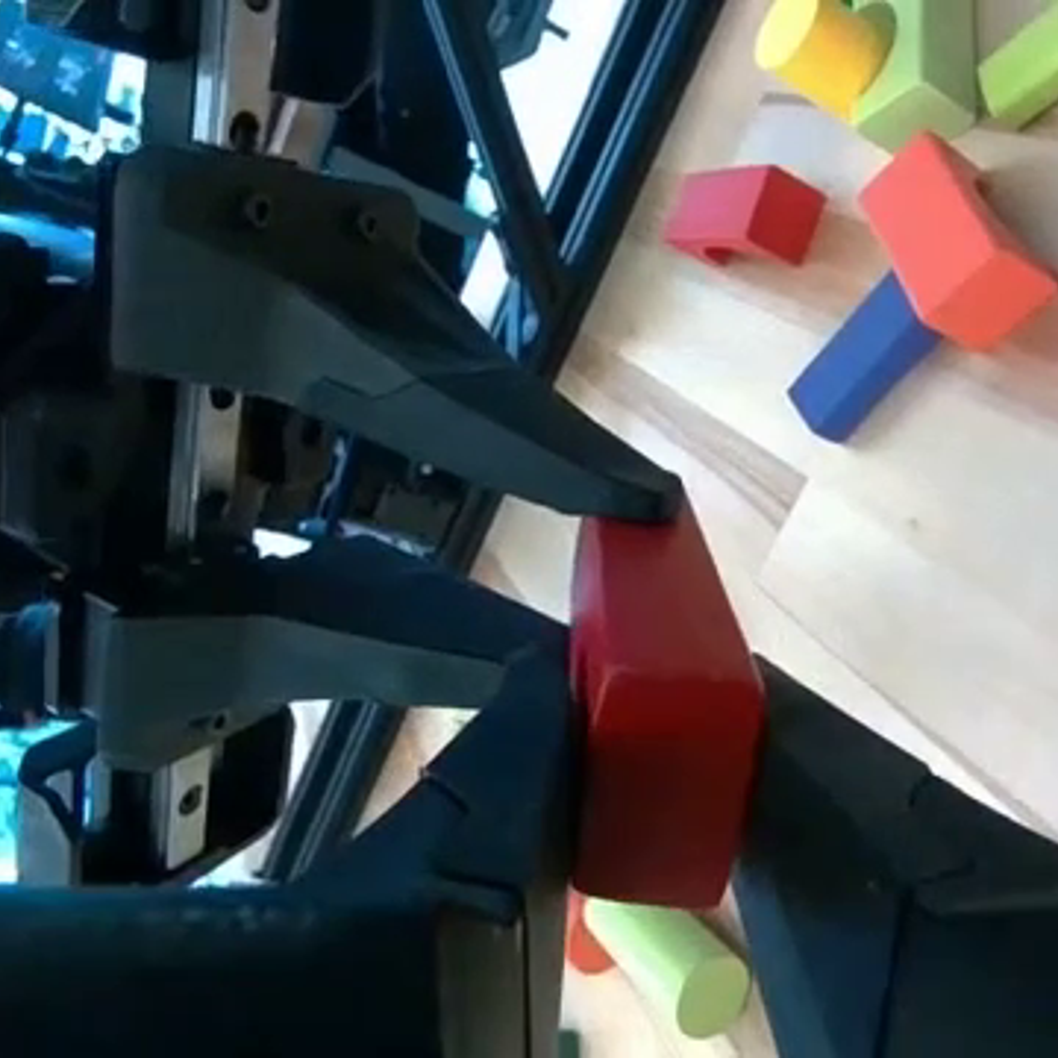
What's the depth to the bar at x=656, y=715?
8.4 centimetres

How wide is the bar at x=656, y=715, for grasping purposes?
1.6 centimetres

